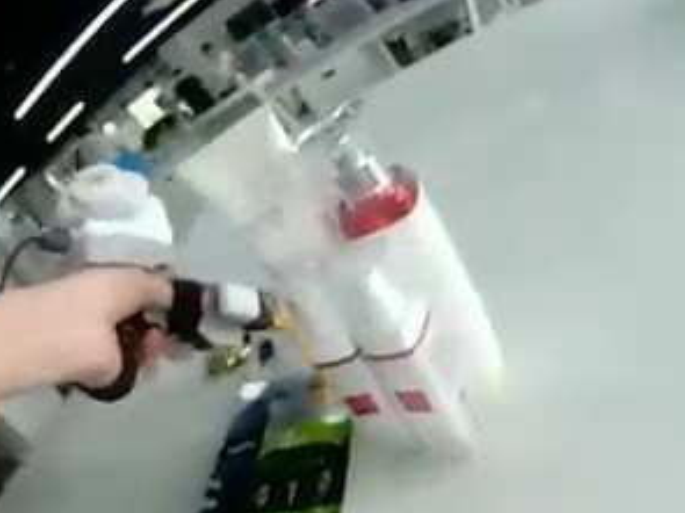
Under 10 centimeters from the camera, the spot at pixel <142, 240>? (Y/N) N
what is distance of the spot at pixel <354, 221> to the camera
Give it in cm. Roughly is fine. 22
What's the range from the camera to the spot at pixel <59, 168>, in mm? 4408
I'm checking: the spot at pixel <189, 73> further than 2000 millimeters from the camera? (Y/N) Y
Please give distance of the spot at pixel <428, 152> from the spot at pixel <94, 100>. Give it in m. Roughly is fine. 4.85
